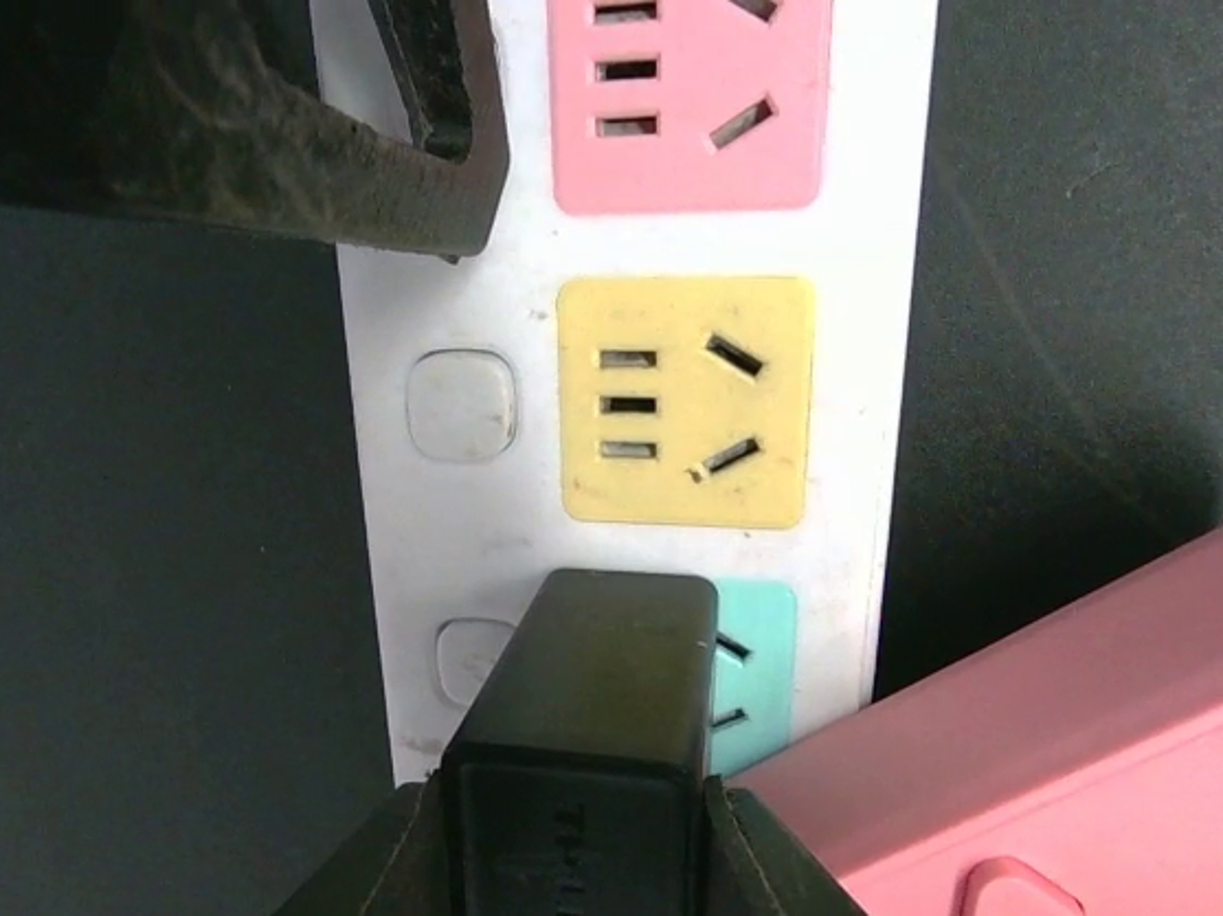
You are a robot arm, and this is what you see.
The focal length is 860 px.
Measured across, the yellow outlet comes to 3.3 cm.
Of the yellow outlet and the black plug, nearest the camera position is the black plug.
